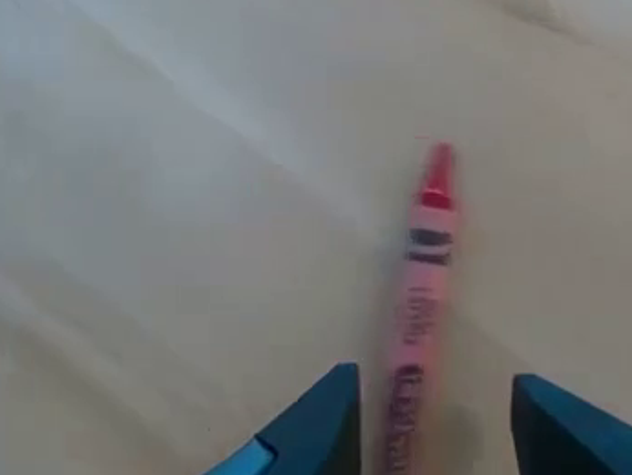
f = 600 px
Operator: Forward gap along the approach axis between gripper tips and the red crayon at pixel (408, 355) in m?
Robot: 0.012 m
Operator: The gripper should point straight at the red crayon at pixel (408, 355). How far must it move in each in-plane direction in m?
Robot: left by 0.008 m, up by 0.002 m
